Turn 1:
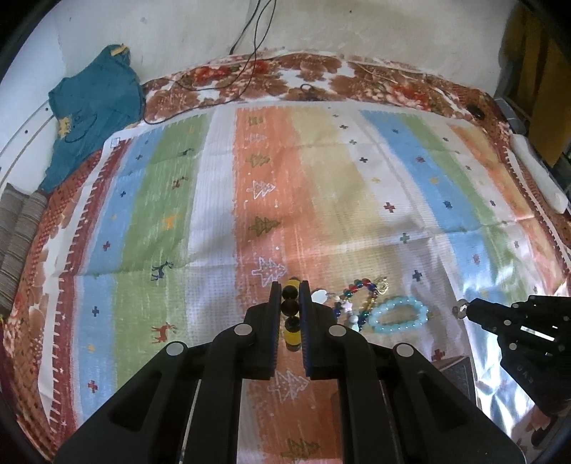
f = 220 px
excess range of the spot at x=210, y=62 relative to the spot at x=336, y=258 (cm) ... 30.9
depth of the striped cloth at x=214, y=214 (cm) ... 30.2
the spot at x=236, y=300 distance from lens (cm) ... 24.1
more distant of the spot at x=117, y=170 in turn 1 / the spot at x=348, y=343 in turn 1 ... spot at x=117, y=170 in turn 1
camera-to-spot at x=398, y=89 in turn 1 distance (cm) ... 56.8
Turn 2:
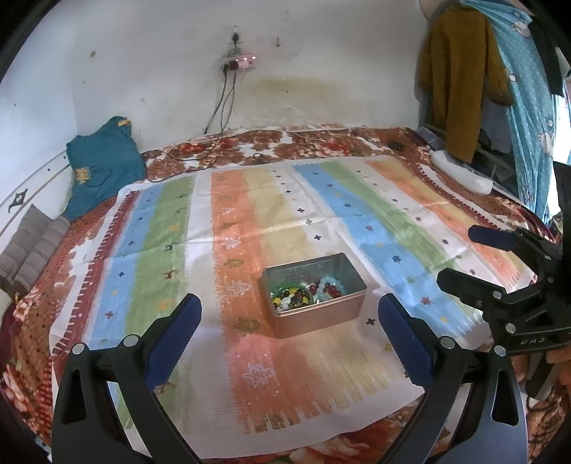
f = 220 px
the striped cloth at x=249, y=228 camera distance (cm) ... 52.1
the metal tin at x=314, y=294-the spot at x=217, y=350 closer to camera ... spot at x=217, y=350
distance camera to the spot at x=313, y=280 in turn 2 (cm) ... 38.8
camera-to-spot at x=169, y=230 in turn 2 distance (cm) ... 50.3
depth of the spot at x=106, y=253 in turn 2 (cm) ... 43.0
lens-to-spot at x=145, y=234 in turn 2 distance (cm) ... 49.3
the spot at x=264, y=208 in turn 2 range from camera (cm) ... 59.4
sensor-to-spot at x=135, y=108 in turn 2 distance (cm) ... 78.1
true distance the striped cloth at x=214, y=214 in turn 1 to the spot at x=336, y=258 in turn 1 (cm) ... 18.0
